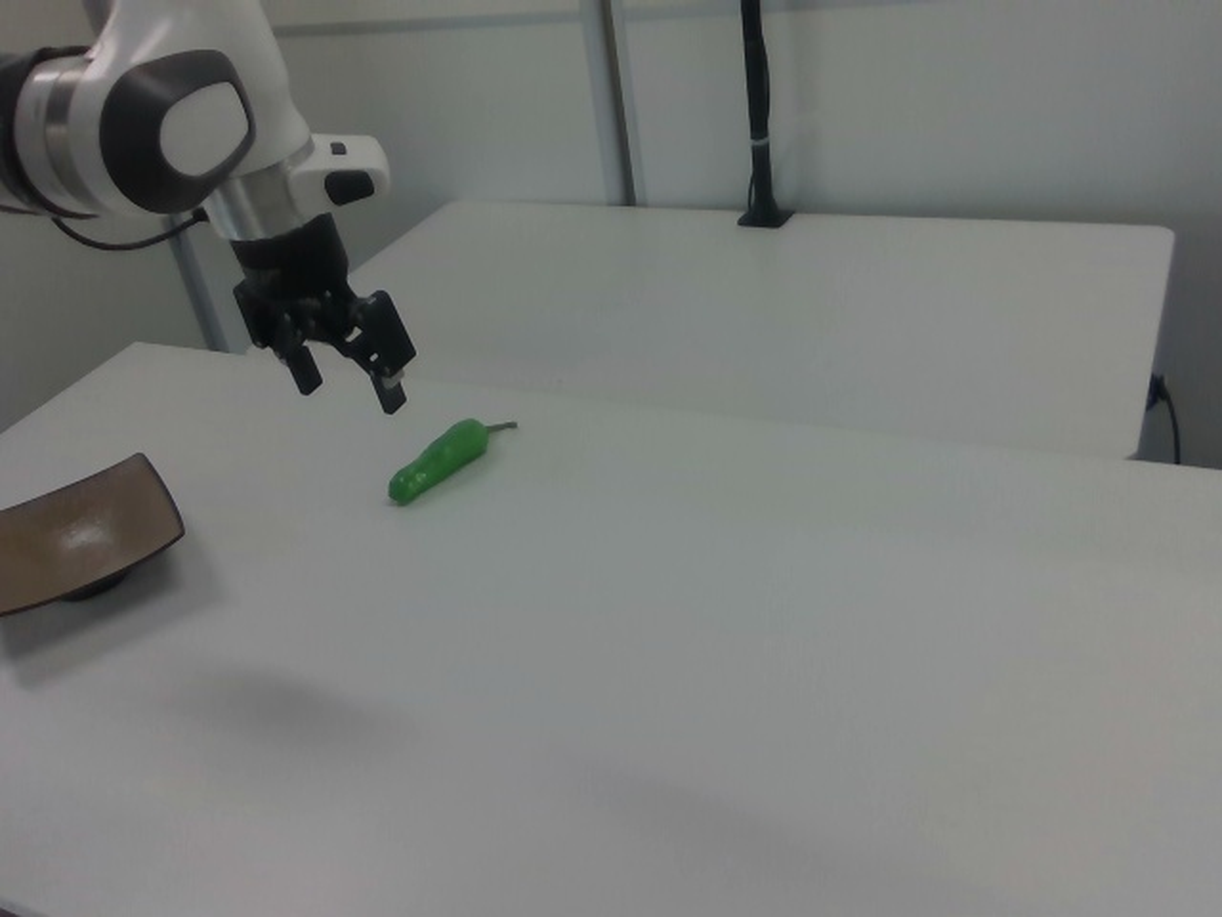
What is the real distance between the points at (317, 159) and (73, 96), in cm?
16.7
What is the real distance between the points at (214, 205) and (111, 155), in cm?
12.5
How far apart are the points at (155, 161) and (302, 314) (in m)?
0.21
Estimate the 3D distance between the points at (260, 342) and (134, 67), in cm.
29.2
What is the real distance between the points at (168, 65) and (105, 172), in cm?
7.5
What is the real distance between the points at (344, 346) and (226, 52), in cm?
22.7
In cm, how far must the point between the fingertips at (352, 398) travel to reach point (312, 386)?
4.3
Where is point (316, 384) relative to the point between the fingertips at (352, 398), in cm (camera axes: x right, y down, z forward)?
-3.5, -1.2, 2.2
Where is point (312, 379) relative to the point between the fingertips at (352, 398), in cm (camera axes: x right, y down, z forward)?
-3.7, -1.7, 1.8
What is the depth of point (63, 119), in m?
0.68
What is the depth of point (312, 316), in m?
0.87
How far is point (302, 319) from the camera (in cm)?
88.7
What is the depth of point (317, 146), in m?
0.82
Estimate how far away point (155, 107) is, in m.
0.67
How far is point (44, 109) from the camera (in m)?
0.68
